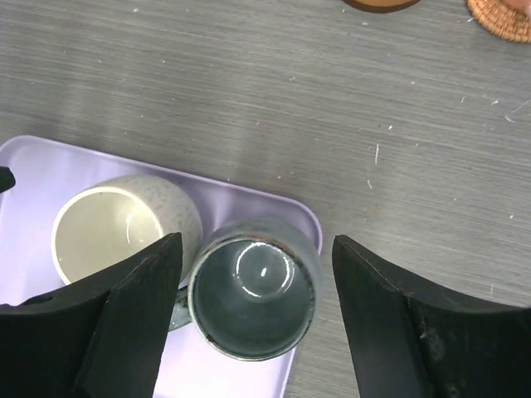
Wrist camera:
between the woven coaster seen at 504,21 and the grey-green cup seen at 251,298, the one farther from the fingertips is the woven coaster.
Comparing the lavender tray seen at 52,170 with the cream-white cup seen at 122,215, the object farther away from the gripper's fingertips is the lavender tray.
